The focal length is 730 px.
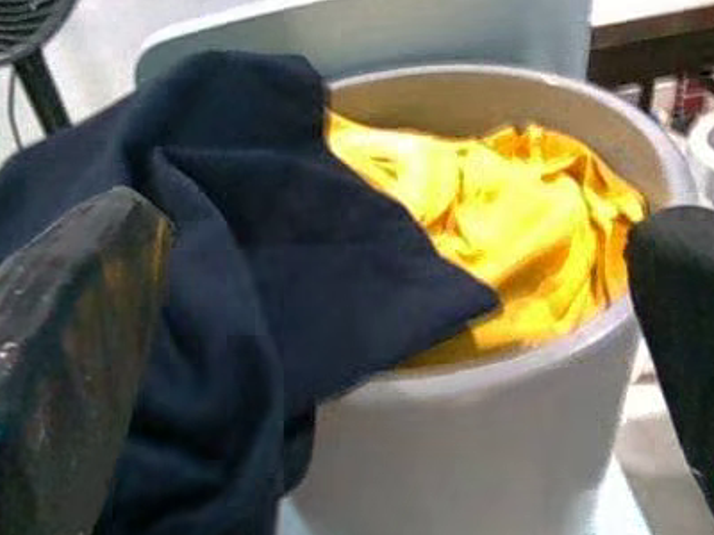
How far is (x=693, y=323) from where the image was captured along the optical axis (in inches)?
3.42

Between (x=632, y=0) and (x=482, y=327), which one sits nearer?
(x=482, y=327)

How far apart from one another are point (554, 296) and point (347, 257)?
129 millimetres

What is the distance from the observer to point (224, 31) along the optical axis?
0.55m

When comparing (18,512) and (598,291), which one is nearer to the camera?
(18,512)

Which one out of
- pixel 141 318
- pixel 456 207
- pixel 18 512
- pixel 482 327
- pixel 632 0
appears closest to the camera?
pixel 18 512

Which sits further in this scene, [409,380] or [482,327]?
[482,327]

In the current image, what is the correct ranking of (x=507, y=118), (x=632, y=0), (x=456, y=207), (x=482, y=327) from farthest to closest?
1. (x=632, y=0)
2. (x=507, y=118)
3. (x=456, y=207)
4. (x=482, y=327)

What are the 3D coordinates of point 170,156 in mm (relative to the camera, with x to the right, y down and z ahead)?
(-79, -48, 303)

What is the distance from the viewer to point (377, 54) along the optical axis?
573 mm

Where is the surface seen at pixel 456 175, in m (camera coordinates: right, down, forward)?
(0.064, -0.060, 0.466)

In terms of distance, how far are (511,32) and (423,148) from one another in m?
0.15

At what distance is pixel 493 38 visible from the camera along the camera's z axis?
572mm

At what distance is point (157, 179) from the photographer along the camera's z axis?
0.26 metres

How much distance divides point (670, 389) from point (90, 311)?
0.234ft

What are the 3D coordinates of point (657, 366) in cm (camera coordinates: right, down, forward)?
(4.0, 1.3, 9.8)

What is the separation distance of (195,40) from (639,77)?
23.49 inches

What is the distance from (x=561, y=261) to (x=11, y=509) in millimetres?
374

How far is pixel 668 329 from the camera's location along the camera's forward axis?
0.09m

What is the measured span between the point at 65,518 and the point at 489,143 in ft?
1.60

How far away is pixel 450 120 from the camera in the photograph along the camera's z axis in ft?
1.79

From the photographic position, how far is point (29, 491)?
0.07 meters

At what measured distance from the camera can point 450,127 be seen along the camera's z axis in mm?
547
